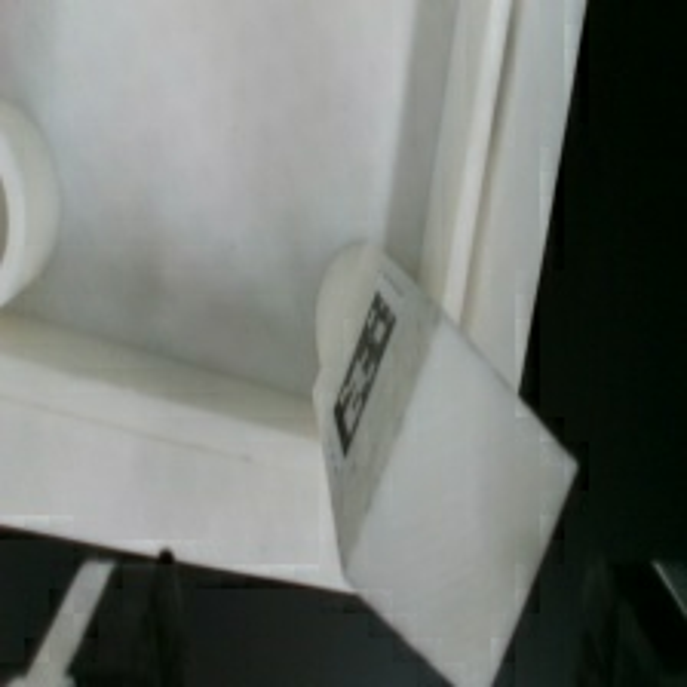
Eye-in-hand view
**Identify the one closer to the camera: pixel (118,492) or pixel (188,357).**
Looks like pixel (118,492).

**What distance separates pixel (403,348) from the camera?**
Around 9.6 cm.

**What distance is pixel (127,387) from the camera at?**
Maybe 13.8 cm.

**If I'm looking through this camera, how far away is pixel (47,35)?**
Close to 14.4 cm.

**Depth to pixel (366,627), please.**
Around 19.4 cm.

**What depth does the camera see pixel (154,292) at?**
Approximately 15.9 cm.

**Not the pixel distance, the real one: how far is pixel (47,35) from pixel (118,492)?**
It comes to 7.9 cm.

